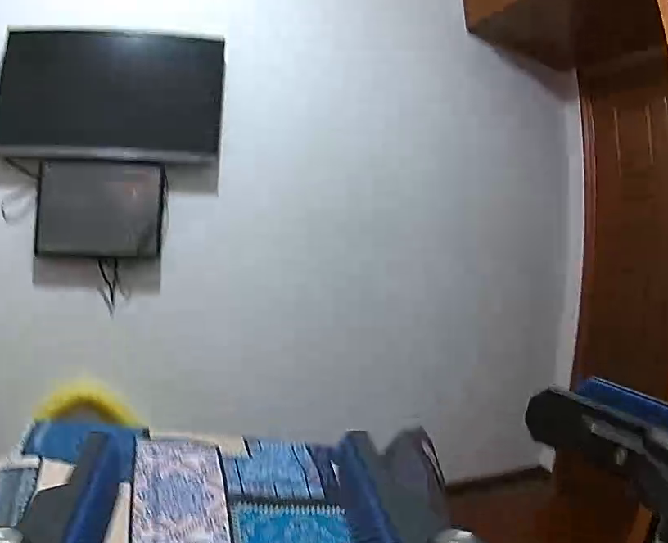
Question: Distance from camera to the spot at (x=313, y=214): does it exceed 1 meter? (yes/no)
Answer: yes

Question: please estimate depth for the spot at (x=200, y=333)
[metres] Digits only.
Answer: 1.61

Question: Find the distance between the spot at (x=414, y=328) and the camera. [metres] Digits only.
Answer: 1.94

